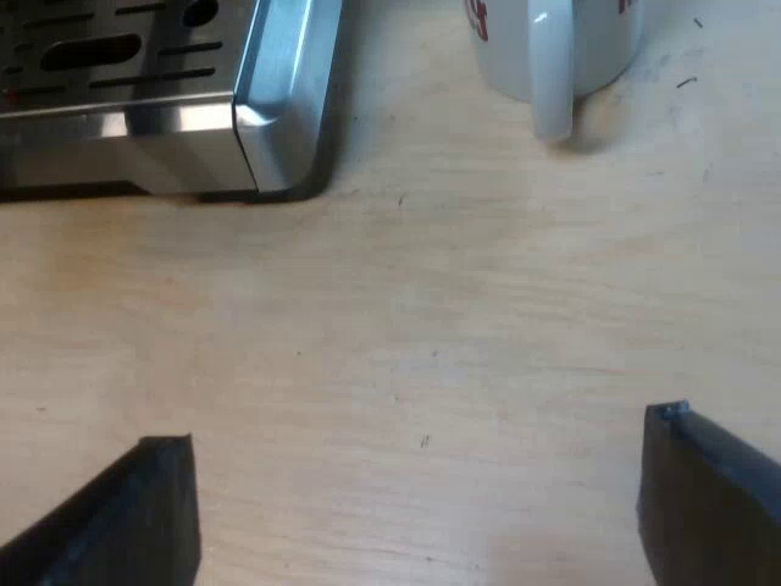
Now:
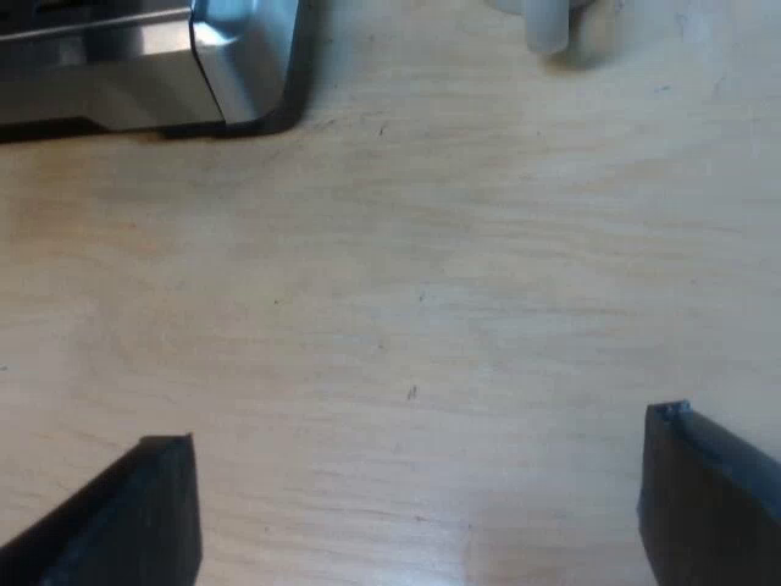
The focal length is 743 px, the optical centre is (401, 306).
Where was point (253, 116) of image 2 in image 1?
[283, 186]
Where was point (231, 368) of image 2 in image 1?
[256, 414]
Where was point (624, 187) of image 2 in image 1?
[620, 259]
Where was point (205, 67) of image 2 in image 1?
[244, 143]
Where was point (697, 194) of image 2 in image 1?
[686, 268]
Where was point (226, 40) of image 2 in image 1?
[265, 121]
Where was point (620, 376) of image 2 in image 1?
[617, 431]
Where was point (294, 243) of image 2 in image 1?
[318, 300]
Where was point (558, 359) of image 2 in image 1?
[560, 414]
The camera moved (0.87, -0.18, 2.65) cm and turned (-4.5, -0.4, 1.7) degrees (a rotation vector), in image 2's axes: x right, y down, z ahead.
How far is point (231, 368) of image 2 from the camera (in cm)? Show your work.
In image 1: (256, 414)
Lens distortion: small
Corrected for the turn = (256, 414) rotated by (4.5, 0.4, -1.7) degrees = (265, 359)
Shift in x = 265 − 231 = 34 px
Pixels from centre = 265 − 401 = -136 px
Depth = (focal length × move right − pixels from centre × move ahead) / shift = (743 × 0.87 − (-136) × 2.65) / 34 = (646.41 − (-360.4)) / 34 = 1006.81 / 34 = 29.6 cm
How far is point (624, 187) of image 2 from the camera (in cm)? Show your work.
In image 1: (620, 259)
Lens distortion: small
Corrected for the turn = (620, 259) rotated by (4.5, 0.4, -1.7) degrees = (625, 193)
Shift in y = 193 − 187 = 6 px, too small to triangulate
Depth by eye ≈ 28.2 cm
